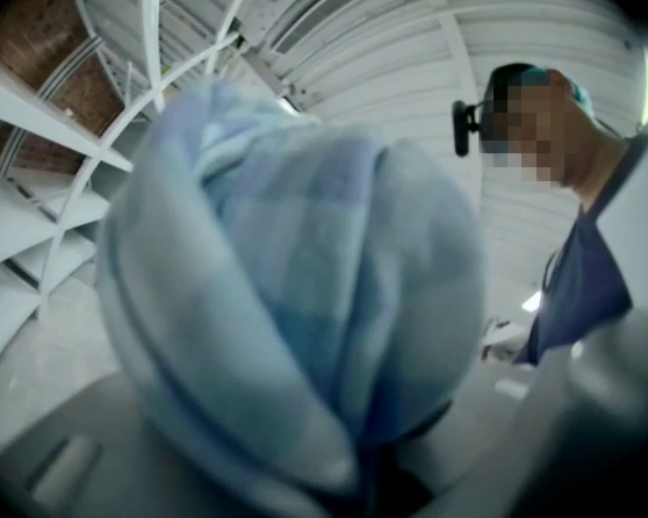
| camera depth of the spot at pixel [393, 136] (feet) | 5.5 |
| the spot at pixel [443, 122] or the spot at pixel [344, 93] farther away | spot at pixel [344, 93] |
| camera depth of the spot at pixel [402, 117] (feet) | 4.6 |
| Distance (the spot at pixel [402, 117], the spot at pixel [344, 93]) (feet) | 2.2 |
